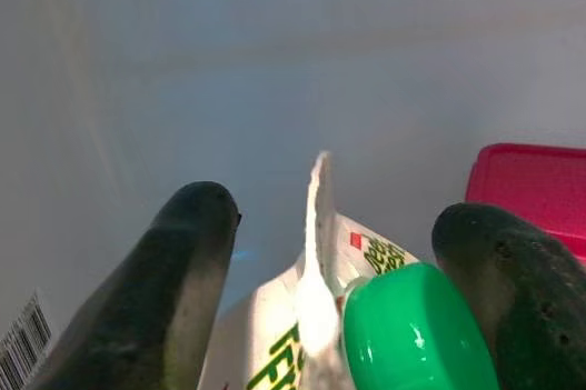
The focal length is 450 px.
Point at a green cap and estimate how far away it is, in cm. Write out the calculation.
Position in the image: (419, 359)
Edge pixels: (356, 388), (484, 341)
Apparent size = √((484 - 356)² + (388 - 341)²) = 136 px
Actual size ≈ 2.3 cm
Distance = focal length · actual size / apparent size = 450 · 2.3 / 136 = 7.6 cm
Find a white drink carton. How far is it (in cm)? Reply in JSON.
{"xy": [269, 379], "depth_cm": 8.6}
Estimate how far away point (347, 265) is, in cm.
10.2
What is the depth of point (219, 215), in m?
0.088
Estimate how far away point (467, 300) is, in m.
0.082
